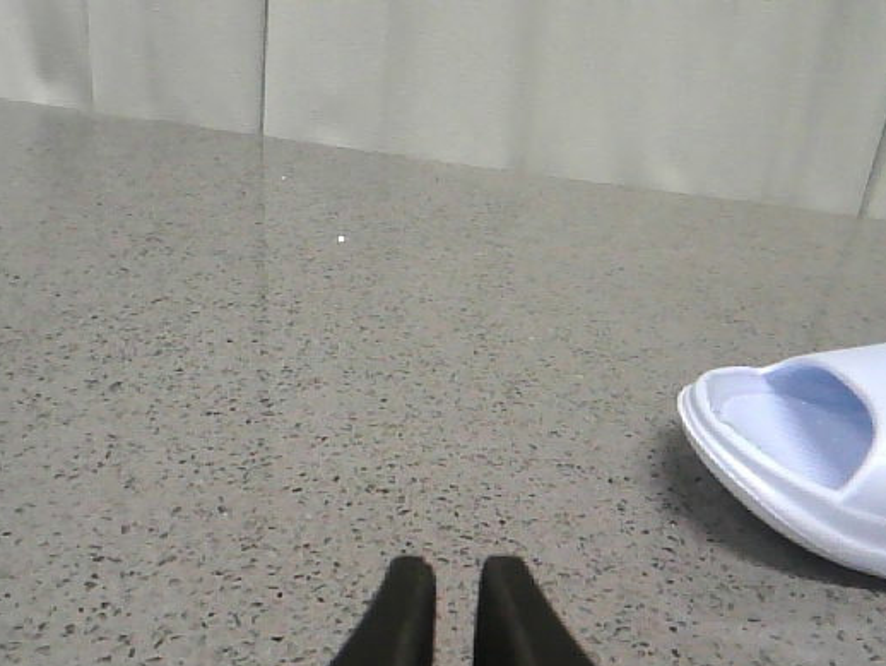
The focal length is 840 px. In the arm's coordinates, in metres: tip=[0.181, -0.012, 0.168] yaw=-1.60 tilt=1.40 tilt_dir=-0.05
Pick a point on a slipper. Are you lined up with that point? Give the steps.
Slipper: at (868, 452)
Going straight down, the gripper lands: below the image
Offset right in the image ≈ 0.124 m
Offset up in the image ≈ 0.115 m
Image right, in the arm's axes = (cos(yaw), sin(yaw)) = (cos(-1.60), sin(-1.60)) = (-0.029, -1.000)
Image up, in the arm's axes = (-sin(yaw), cos(yaw)) = (1.000, -0.029)
Move = offset right · image right + offset up · image up = 0.124 · (-0.029, -1.000) + 0.115 · (1.000, -0.029) = (0.111, -0.127) m
New position = tip + move = (0.181, -0.012) + (0.111, -0.127) = (0.292, -0.139) m
Length of the move = √(0.111² + (-0.127)²) = 0.169 m
Lined up (within 0.02 m)? 0.169 ≥ 0.02, so no
